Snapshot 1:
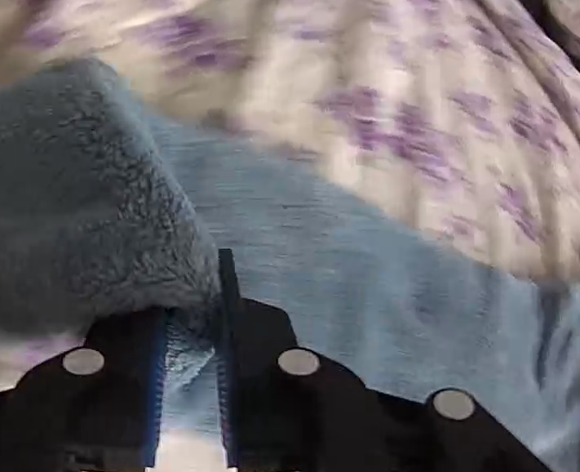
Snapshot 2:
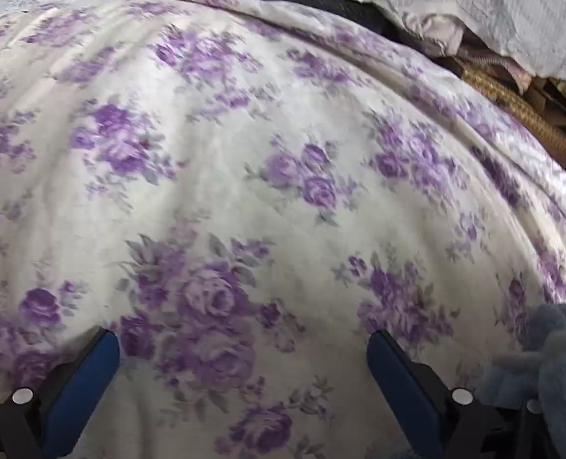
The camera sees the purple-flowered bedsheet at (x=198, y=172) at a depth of thirteen centimetres.
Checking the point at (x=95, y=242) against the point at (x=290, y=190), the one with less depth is the point at (x=95, y=242).
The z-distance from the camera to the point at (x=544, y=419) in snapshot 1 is twenty-three centimetres.
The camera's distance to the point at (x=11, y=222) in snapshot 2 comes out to nine centimetres.
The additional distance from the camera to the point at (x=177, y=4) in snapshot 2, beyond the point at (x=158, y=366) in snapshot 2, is twelve centimetres.
